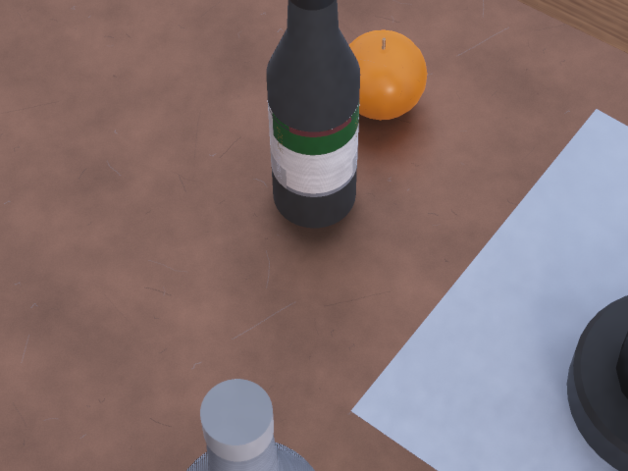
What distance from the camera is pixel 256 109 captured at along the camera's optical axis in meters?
1.018

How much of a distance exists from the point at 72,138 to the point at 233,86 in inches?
5.02

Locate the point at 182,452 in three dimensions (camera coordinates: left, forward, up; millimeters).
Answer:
(85, 872, -140)

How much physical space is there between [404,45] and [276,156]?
139 mm

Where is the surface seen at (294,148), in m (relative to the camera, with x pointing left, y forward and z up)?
(0.013, 0.884, 0.057)

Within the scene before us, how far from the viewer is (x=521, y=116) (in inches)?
39.89

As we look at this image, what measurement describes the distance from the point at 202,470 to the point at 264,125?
43.2 centimetres

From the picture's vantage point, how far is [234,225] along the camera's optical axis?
96.4 centimetres

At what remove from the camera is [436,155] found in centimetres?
99.5

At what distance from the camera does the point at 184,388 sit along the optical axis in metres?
0.896

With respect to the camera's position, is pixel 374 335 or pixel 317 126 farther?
pixel 374 335

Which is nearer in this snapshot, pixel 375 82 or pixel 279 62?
pixel 279 62

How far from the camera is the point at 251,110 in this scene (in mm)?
1018

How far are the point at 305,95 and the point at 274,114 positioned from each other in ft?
0.130

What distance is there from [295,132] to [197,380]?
0.178 m

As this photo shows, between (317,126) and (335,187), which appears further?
(335,187)

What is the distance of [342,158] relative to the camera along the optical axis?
0.901 meters

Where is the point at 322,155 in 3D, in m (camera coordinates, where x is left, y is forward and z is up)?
(-0.005, 0.887, 0.052)

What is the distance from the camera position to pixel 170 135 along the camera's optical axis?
1006mm

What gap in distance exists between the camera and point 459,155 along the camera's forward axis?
995mm

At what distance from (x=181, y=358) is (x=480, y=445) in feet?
0.678
